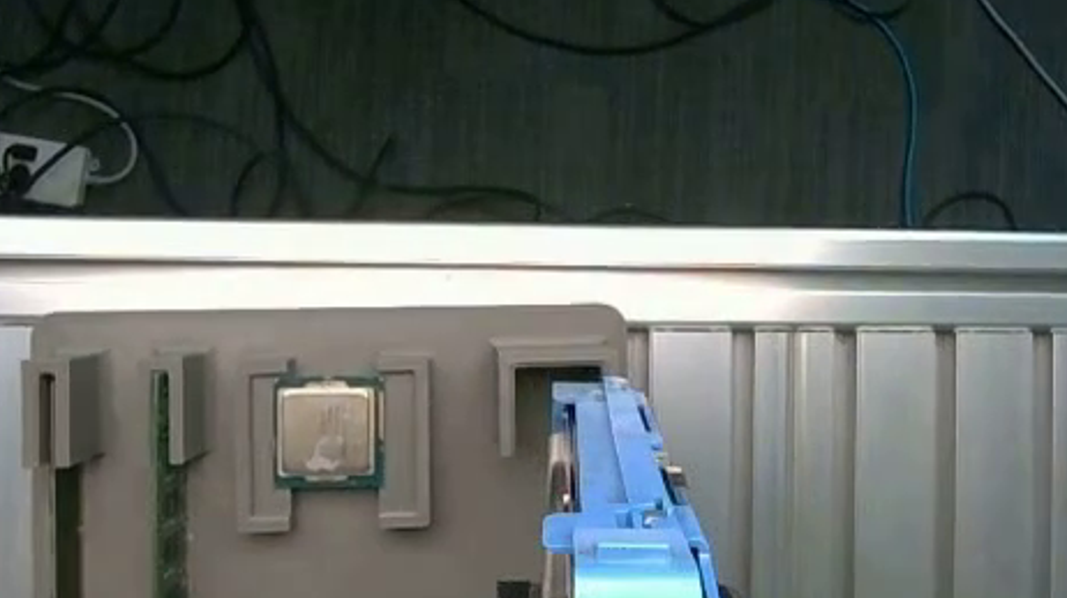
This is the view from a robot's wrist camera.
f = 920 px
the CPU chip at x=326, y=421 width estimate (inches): 1.4
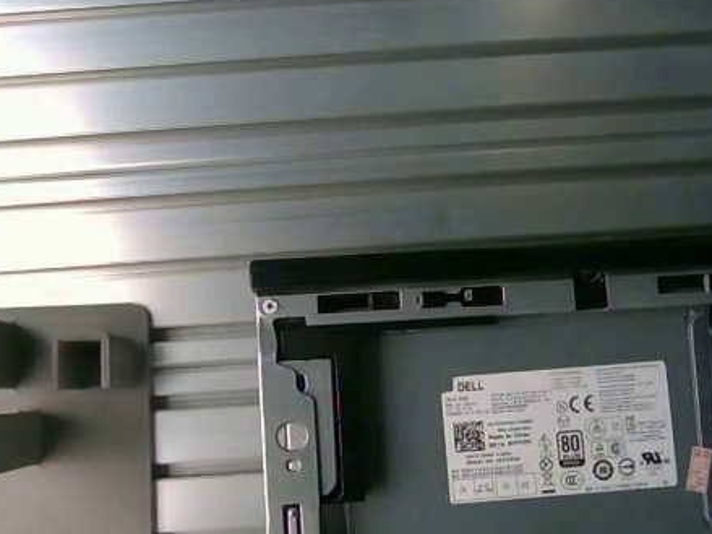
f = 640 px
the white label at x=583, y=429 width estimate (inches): 1.6
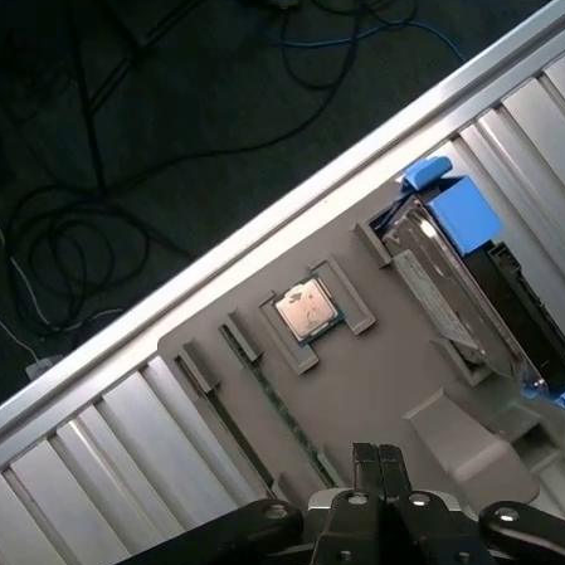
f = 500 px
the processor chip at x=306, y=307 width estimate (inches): 1.4
